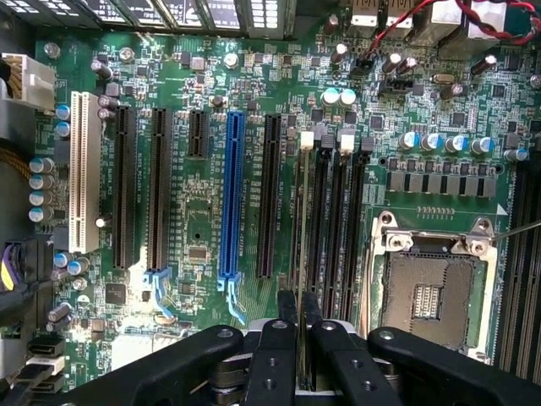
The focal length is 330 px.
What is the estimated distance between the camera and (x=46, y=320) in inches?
7.45

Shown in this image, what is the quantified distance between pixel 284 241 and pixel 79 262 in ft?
0.377

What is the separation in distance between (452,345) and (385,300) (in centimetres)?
4.9

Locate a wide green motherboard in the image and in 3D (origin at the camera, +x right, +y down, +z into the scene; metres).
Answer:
(195, 204), at (-0.042, -0.002, 0.189)

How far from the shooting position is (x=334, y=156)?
18.4cm

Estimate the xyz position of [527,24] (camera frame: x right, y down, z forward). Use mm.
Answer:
(137, -97, 176)

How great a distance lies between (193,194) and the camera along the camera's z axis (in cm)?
18.8

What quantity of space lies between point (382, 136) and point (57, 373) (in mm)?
234

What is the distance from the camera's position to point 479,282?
19.2cm

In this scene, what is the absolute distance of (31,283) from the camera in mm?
172

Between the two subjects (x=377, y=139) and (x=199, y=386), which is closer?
(x=199, y=386)

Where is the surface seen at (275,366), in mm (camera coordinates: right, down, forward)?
(2, 40, 82)

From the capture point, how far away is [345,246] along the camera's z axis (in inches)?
7.42

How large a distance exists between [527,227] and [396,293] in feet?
0.241

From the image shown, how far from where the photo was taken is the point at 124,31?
181mm

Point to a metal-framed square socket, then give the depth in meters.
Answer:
(431, 296), 0.191 meters

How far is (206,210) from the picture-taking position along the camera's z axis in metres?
0.189

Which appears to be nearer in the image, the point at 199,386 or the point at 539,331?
the point at 199,386
